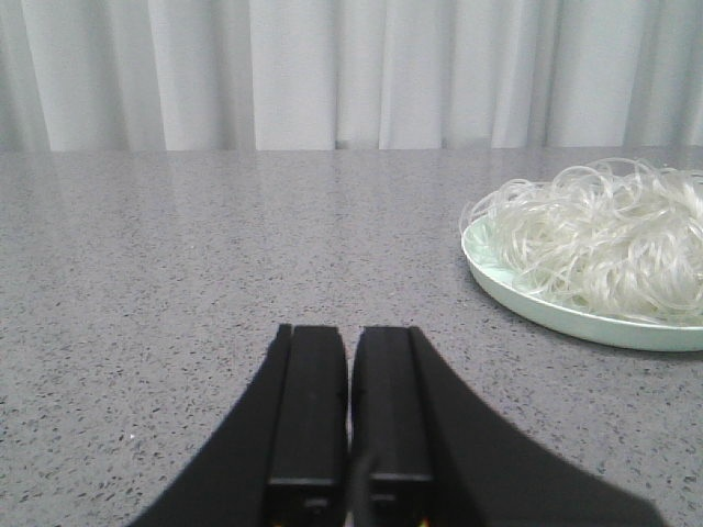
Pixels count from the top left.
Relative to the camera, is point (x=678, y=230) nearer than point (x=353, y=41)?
yes
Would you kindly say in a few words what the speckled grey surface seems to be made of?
Granite or similar stone
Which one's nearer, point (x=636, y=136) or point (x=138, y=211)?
point (x=138, y=211)
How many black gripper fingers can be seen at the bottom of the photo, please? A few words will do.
Two fingers
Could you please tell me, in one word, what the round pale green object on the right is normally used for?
Serving
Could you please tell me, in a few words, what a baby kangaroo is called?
A joey
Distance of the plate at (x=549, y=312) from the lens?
about 28.1cm
